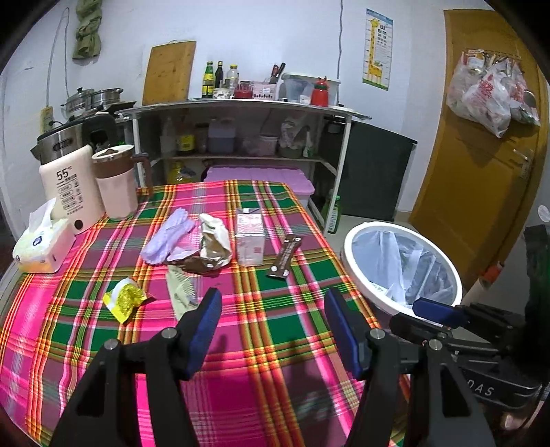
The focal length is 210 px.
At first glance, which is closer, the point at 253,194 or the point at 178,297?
the point at 178,297

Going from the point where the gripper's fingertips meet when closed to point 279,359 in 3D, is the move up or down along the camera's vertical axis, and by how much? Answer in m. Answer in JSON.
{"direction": "down", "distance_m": 0.083}

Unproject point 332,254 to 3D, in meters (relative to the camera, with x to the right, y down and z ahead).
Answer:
(0.093, 0.028, 0.314)

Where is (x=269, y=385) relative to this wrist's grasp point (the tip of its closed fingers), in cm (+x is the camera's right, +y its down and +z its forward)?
(-0.2, 9.8, 2.5)

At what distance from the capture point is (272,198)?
0.449 meters

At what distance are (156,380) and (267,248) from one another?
0.269m

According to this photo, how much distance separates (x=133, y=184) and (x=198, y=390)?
36.9cm

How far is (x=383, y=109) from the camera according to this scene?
1.176m

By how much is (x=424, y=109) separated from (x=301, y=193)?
122.2cm

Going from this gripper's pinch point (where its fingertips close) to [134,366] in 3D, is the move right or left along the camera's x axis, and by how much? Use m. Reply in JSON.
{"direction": "left", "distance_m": 0.055}

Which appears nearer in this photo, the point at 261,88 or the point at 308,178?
the point at 261,88

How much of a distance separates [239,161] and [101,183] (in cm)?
98.3

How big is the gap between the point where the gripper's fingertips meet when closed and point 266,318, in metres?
0.103

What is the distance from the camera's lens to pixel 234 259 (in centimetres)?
28.7

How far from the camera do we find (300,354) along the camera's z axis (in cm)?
18.4

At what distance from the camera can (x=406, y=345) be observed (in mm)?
67

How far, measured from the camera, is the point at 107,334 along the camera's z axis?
16.3cm

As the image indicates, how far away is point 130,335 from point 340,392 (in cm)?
21.9

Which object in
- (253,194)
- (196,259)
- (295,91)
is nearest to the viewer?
(196,259)

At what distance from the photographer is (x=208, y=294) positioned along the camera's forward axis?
0.107 meters

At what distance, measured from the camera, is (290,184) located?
1015mm

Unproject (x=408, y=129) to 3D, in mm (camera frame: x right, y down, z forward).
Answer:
(1041, -811, 1213)

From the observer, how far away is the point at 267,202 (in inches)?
16.94

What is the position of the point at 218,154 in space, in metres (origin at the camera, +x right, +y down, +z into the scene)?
(-0.304, -0.466, 1.123)

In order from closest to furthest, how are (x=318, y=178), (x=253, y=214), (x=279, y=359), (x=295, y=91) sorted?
(x=279, y=359), (x=253, y=214), (x=295, y=91), (x=318, y=178)

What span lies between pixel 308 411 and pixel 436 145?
5.733 ft
